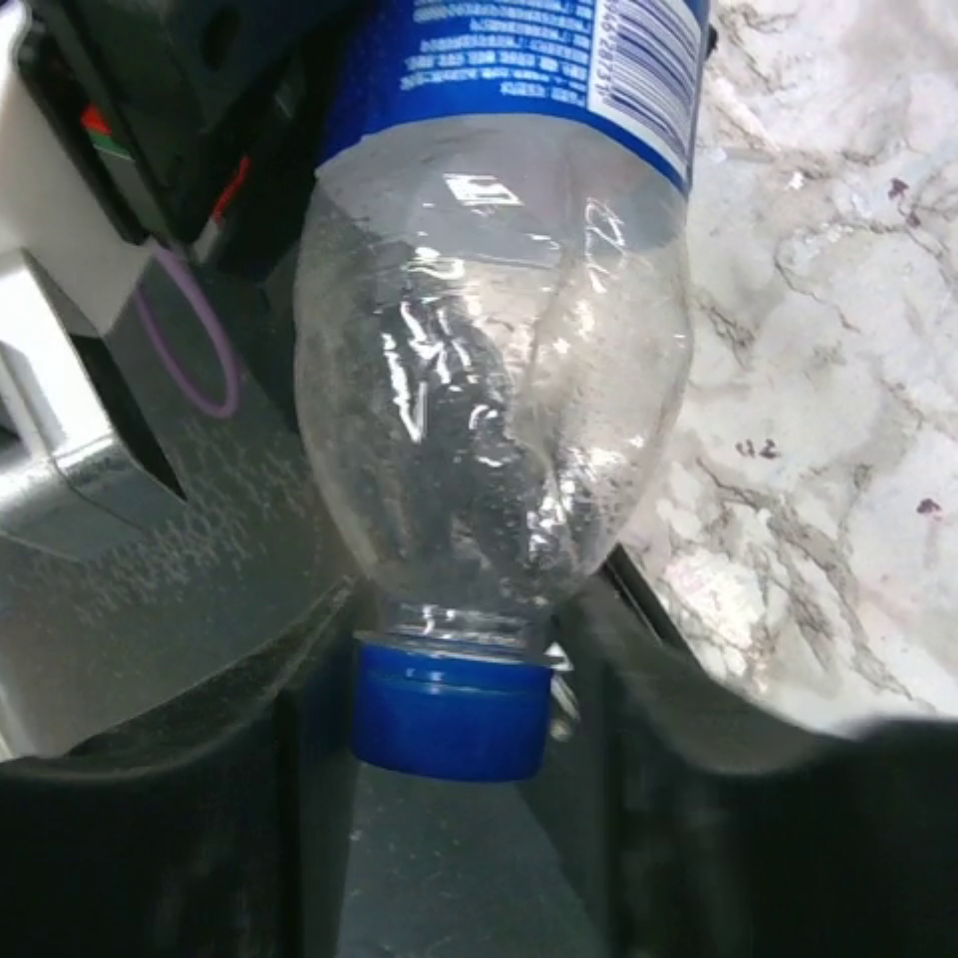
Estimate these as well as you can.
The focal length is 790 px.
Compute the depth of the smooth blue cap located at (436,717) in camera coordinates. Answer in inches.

4.3

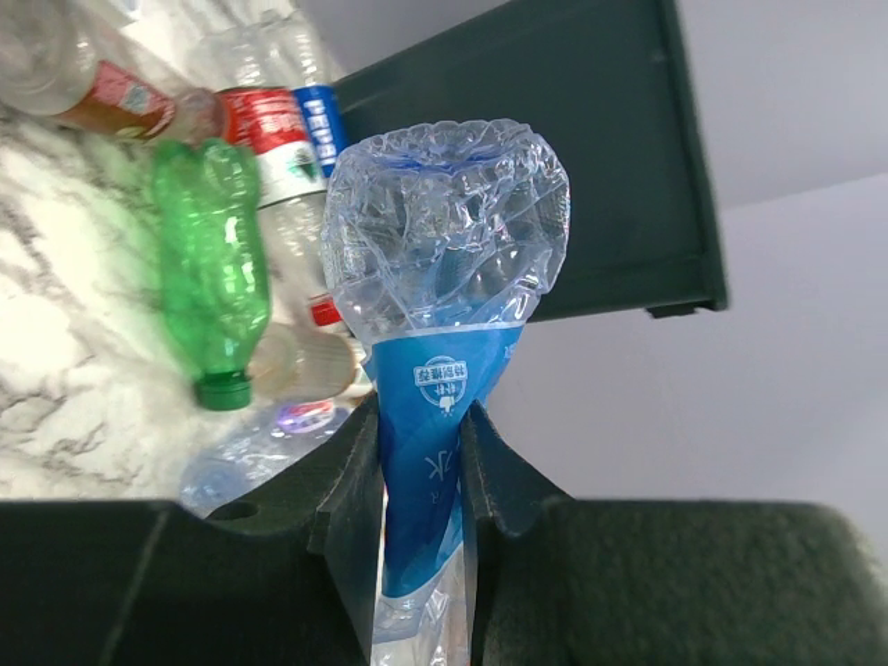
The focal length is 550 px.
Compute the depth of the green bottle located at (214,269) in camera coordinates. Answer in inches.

12.1

